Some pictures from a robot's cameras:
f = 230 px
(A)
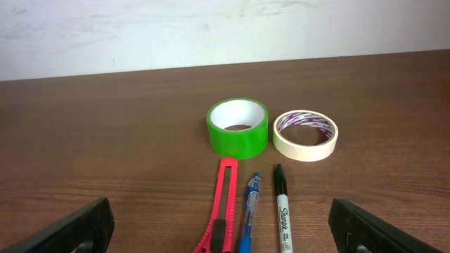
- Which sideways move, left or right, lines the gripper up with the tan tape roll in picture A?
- Right
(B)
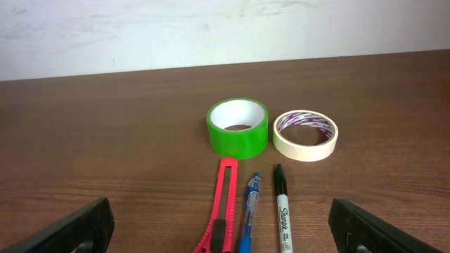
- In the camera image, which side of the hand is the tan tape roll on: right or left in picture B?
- Right
